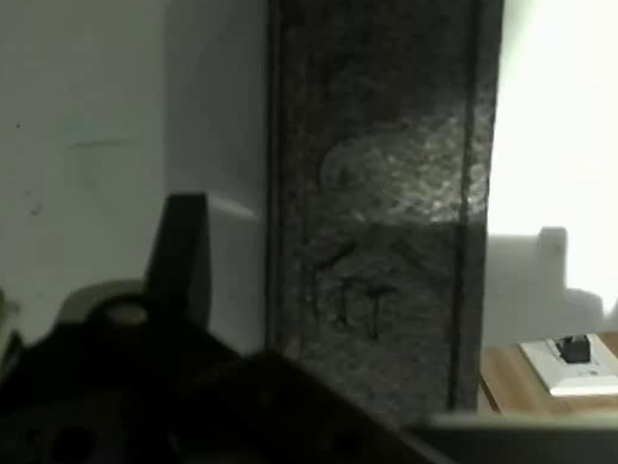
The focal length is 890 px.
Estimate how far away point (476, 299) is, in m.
0.23
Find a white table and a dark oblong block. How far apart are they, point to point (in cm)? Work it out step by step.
White table: at (66, 47), depth ≈ 22.6 cm
Dark oblong block: at (384, 155), depth ≈ 22.2 cm
Gap in the image plane ≈ 8.5 cm
Depth gap = 22.6 - 22.2 = 0.4 cm
Distance = √(gap in the image plane² + depth gap²) = √(8.5² + 0.4²) = 8.5 cm
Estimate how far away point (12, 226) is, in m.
0.24
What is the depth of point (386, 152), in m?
0.22
